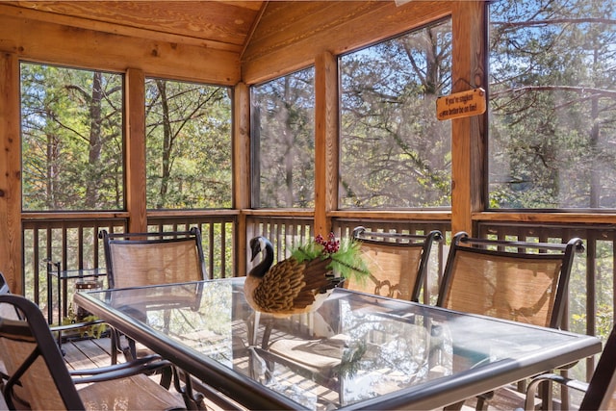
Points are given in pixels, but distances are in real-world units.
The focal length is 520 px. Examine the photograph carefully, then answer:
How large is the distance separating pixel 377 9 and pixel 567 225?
1.95 meters

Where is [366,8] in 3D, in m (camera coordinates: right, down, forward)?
(0.41, -1.40, 3.68)

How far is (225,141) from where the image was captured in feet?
16.6

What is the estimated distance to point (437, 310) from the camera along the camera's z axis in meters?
1.91

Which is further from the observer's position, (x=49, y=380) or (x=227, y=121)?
(x=227, y=121)

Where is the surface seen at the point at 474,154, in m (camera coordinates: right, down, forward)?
(0.95, -0.29, 2.95)

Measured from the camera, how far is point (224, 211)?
16.4 ft

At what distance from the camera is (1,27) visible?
390 centimetres

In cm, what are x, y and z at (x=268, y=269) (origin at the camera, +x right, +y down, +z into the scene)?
(-14, 22, 178)

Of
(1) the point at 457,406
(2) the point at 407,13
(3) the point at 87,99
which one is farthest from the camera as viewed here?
(3) the point at 87,99

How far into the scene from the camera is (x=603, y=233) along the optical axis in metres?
2.44

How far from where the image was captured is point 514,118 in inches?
112

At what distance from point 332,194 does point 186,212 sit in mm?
1481

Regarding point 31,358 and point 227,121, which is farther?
point 227,121

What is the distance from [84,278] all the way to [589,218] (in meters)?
3.66

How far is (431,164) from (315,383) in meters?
2.38

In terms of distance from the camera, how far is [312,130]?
4316mm

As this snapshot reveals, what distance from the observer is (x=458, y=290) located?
2.17 meters

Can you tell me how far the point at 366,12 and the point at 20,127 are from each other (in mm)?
2779

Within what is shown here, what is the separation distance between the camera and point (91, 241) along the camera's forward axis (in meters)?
4.39

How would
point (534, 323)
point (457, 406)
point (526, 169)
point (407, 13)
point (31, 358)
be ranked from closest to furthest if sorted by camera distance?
point (31, 358), point (457, 406), point (534, 323), point (526, 169), point (407, 13)

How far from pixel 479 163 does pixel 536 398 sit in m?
1.30

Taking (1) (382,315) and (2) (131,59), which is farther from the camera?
(2) (131,59)
